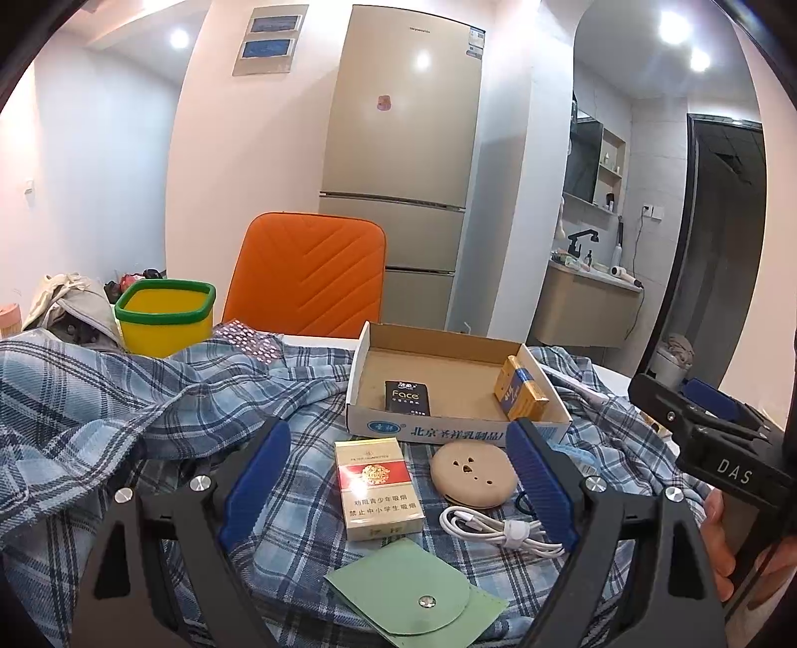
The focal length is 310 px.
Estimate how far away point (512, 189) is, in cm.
115.7
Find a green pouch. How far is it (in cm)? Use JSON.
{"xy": [414, 593], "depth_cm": 13.5}
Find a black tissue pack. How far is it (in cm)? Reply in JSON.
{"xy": [407, 398], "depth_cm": 32.3}
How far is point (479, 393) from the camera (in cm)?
38.5
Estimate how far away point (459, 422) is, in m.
0.28
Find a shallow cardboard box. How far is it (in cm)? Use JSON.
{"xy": [449, 434], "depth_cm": 28.8}
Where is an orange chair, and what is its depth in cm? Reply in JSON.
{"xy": [309, 274], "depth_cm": 63.4}
